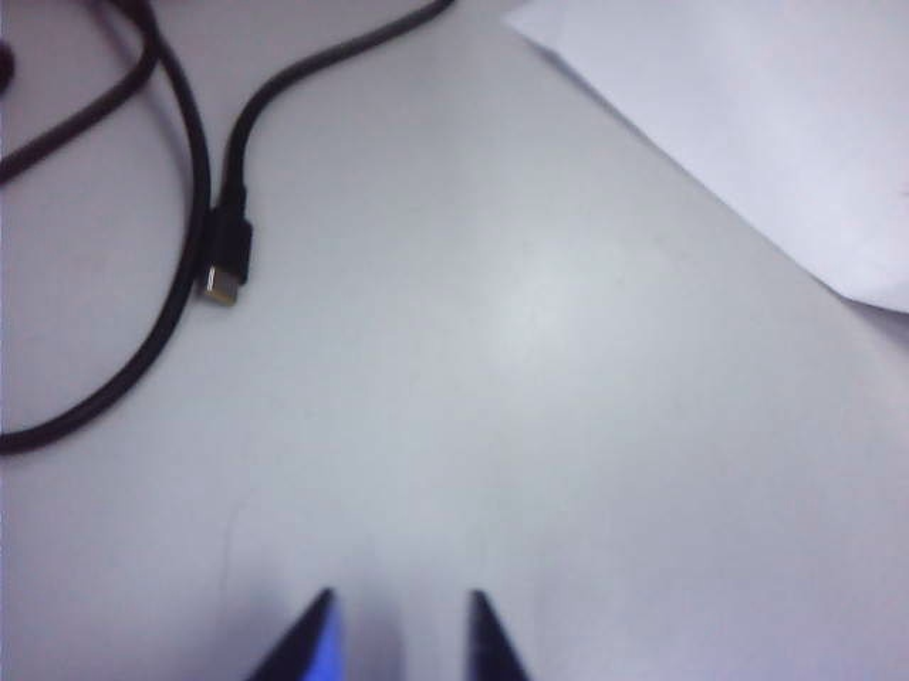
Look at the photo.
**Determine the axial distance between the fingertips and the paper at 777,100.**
about 18.2 centimetres

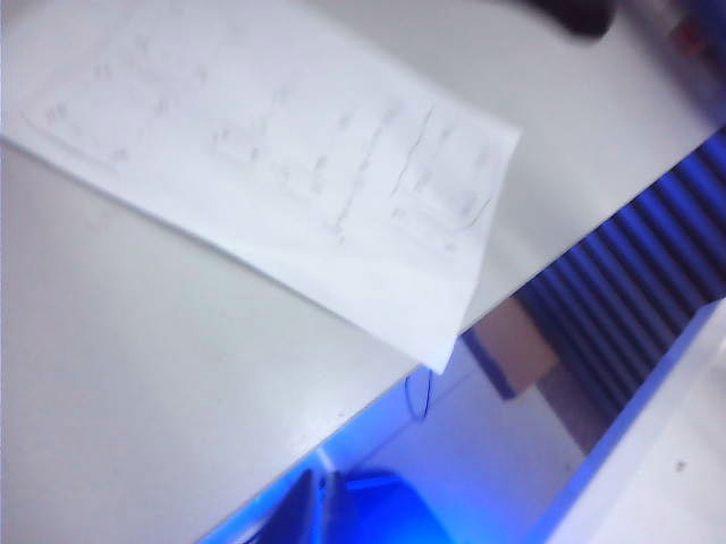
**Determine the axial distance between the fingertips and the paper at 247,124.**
about 25.4 centimetres

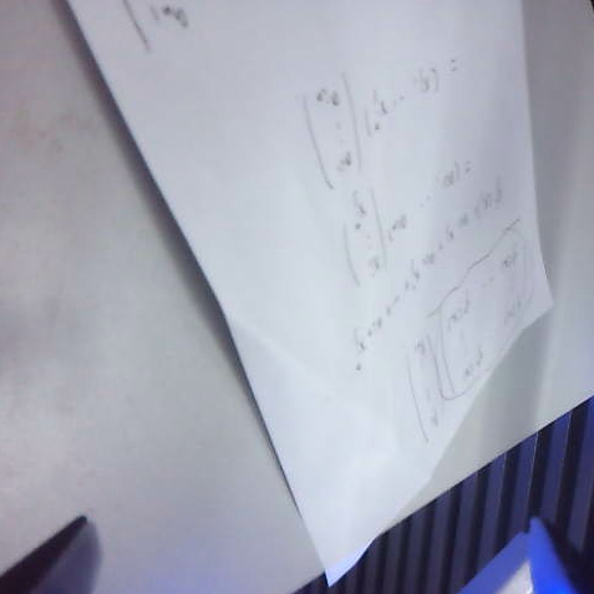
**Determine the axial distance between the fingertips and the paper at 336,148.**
about 11.9 centimetres

